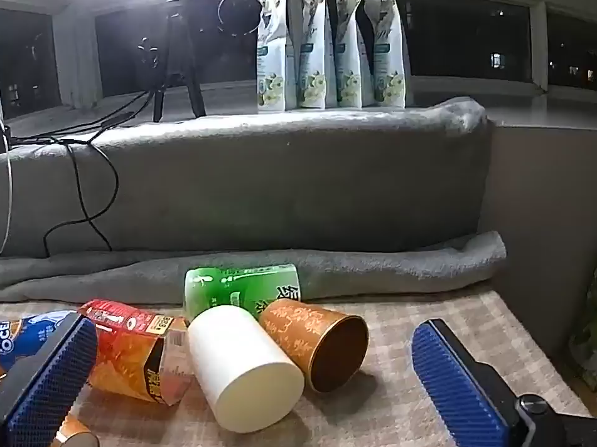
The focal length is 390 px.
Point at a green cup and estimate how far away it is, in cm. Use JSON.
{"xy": [250, 288], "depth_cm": 38.7}
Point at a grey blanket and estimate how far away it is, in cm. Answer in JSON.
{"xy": [139, 277], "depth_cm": 45.2}
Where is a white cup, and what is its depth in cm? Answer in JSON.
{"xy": [250, 384], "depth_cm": 25.8}
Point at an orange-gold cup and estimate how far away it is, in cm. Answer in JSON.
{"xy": [334, 356], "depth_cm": 32.8}
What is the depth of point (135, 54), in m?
1.172
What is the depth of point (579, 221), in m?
0.443
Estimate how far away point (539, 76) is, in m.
1.056
